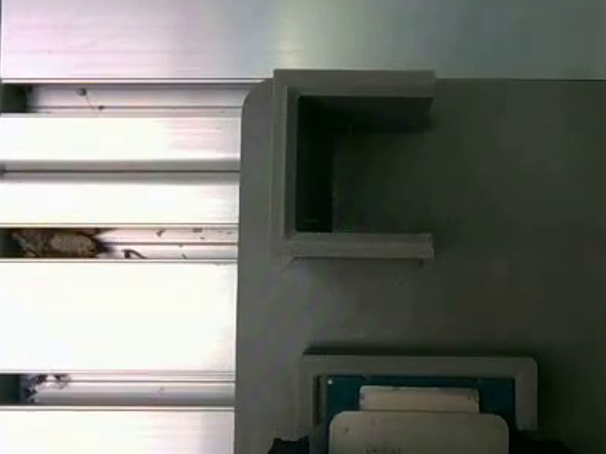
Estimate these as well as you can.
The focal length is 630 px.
please estimate depth for pixel (428,215)
A. 11.3 cm
B. 16.3 cm
B
i need the depth for pixel (469,370)
A. 14.9 cm
B. 8.2 cm
C. 27.0 cm
A
how far is it pixel (428,215) to pixel (299,203)
A. 2.2 cm
B. 1.1 cm
C. 4.6 cm
D. 9.3 cm
C
Out of pixel (99,386) and pixel (299,203), which is closer in?
A. pixel (99,386)
B. pixel (299,203)
B
